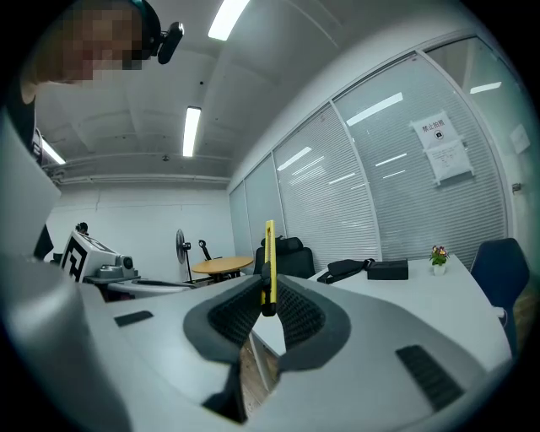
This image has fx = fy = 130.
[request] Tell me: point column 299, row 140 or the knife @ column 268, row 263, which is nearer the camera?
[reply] The knife @ column 268, row 263.
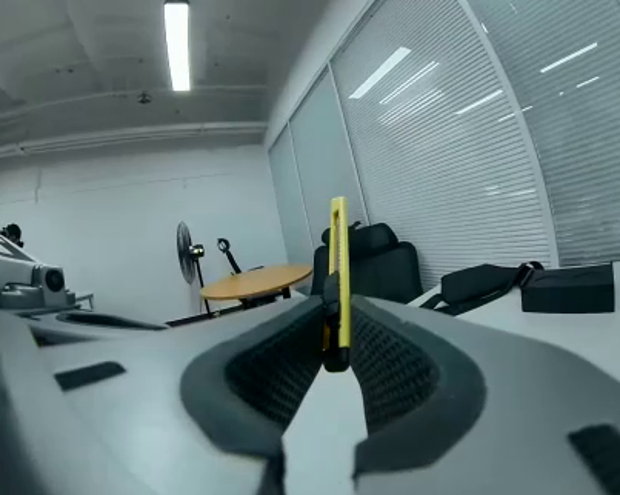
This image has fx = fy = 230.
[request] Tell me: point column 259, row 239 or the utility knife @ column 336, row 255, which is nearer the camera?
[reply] The utility knife @ column 336, row 255.
